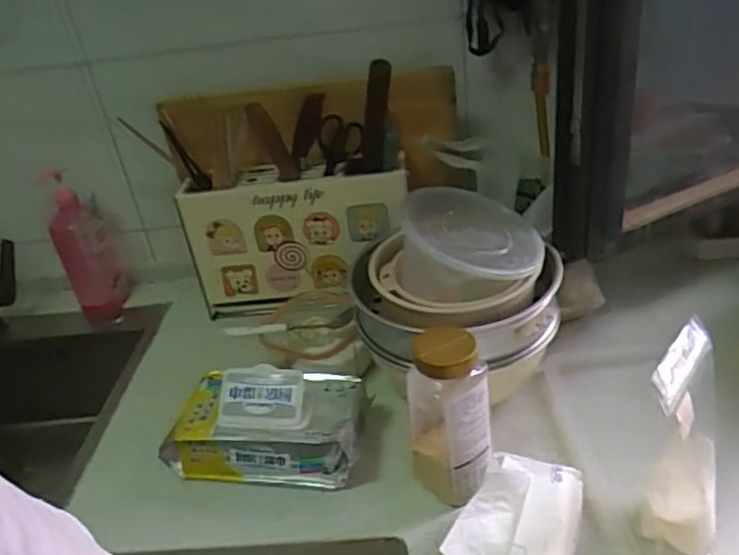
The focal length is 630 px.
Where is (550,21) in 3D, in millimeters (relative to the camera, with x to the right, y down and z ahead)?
(243, -343, 846)

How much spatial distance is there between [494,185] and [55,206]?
723 millimetres

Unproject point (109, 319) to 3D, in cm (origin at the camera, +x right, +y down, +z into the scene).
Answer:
(-46.3, 7.5, 112.3)

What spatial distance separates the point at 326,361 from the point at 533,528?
13.99 inches

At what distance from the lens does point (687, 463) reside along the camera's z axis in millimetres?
602

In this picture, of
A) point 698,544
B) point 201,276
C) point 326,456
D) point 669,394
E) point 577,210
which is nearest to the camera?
point 669,394

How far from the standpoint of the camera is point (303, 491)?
74.0 cm

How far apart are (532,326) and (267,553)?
386 millimetres

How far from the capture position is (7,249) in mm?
1095

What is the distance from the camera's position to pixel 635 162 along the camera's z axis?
2.833 ft

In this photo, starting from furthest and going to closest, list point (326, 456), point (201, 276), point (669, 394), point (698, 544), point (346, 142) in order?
point (201, 276) > point (346, 142) > point (326, 456) > point (698, 544) > point (669, 394)

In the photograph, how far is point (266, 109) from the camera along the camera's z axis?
2.867 ft

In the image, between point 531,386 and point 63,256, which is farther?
point 63,256

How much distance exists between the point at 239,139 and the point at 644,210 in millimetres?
567

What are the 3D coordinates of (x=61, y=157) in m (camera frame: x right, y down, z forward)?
(-0.504, -0.196, 1.030)

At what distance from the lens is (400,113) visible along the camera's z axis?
2.944 ft

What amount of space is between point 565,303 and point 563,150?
0.226m

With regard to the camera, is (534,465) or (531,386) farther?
(531,386)

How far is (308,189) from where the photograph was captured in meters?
0.902

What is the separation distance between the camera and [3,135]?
103.2 centimetres

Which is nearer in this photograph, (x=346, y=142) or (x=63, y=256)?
(x=346, y=142)

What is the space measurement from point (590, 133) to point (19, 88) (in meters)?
0.873

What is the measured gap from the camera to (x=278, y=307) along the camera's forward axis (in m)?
1.039
